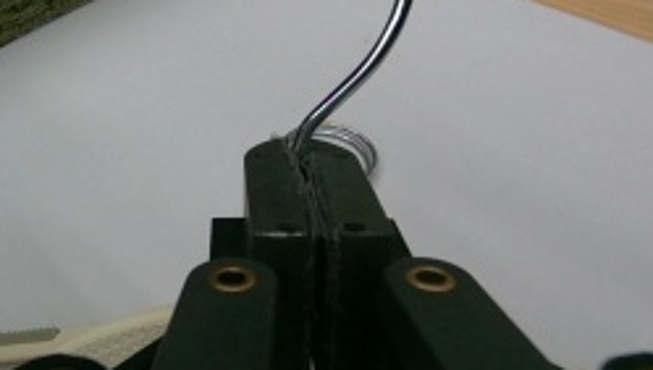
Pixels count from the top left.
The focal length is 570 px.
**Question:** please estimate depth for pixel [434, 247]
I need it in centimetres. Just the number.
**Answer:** 24.7

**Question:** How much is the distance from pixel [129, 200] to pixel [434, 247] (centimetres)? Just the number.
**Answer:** 13.7

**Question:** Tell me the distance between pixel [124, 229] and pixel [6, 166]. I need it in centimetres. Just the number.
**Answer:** 8.1

